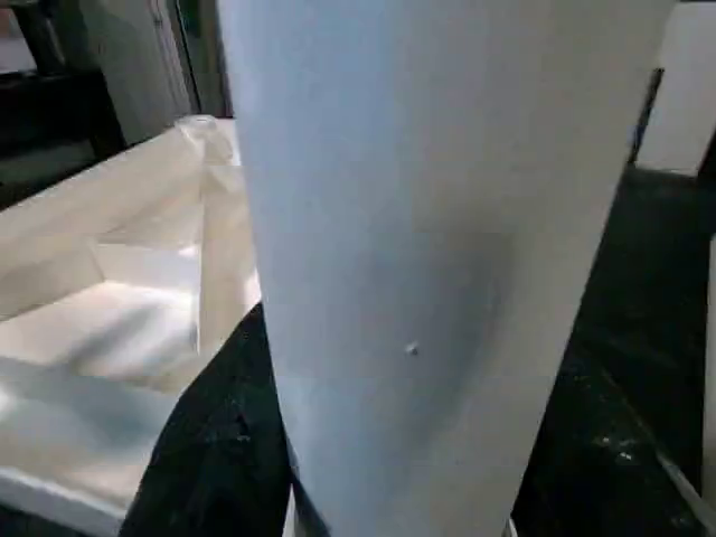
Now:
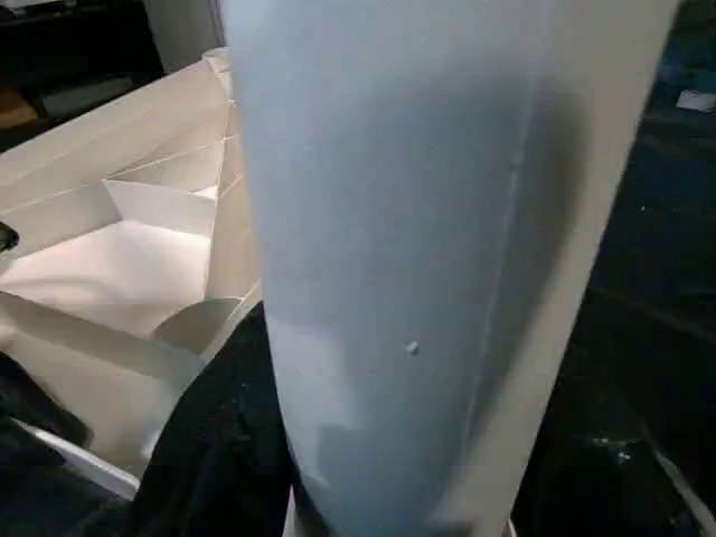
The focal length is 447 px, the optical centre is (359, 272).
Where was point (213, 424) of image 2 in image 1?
on the gripper
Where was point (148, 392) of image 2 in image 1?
[122, 449]
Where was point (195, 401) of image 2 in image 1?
on the gripper
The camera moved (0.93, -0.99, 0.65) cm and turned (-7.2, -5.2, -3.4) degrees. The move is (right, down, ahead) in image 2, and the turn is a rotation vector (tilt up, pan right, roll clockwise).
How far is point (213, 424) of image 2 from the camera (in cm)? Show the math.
Match in image 1: it moves with the camera, so can't triangulate
Depth: about 6.4 cm
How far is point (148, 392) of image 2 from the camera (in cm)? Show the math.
Match in image 1: (122, 449)
Lens distortion: small
Corrected for the turn = (122, 449) rotated by (7.2, 5.2, 3.4) degrees = (172, 369)
Parallax in x = 172 - 148 = 24 px
Pixels from centre = 172 - 359 = -187 px
Depth = (focal length * move right - pixels from centre * move ahead) / parallax = (447 * 0.93 - (-187) * 0.65) / 24 = (415.71 - (-121.55)) / 24 = 537.26 / 24 = 22.4 cm
